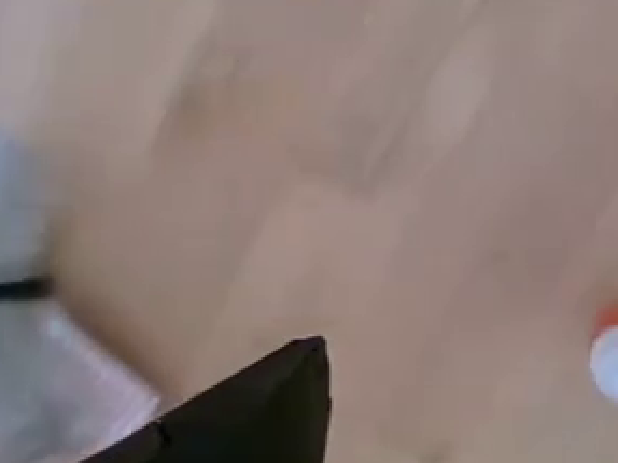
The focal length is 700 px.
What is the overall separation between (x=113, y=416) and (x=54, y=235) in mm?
69

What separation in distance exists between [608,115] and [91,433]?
0.201 meters

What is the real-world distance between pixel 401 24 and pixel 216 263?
102 mm

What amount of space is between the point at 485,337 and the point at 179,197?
11.5 centimetres

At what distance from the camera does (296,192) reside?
9.27 inches

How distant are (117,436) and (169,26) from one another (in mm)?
140

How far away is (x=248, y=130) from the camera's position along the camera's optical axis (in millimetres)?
240

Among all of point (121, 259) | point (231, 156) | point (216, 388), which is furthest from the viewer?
point (121, 259)

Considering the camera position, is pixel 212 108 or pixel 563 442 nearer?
pixel 563 442

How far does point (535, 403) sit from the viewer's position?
209mm

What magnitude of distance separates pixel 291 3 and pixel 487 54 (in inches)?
2.61

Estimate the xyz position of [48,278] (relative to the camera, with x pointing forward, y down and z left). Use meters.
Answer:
(0.278, 0.017, 0.091)

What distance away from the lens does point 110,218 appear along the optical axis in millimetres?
267

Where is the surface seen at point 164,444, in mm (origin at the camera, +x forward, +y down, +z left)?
(74, 21, 14)

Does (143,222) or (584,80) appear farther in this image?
(143,222)

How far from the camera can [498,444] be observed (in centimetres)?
21.5

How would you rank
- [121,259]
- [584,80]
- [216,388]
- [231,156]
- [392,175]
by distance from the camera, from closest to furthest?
[216,388] < [584,80] < [392,175] < [231,156] < [121,259]

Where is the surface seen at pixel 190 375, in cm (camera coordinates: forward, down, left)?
(26.0, 5.1, 4.0)

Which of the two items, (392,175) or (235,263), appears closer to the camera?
(392,175)

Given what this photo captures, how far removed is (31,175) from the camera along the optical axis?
0.907 feet

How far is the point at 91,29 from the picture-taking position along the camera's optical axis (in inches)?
10.30

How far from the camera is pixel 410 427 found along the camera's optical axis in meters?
0.227

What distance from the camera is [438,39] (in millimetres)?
209
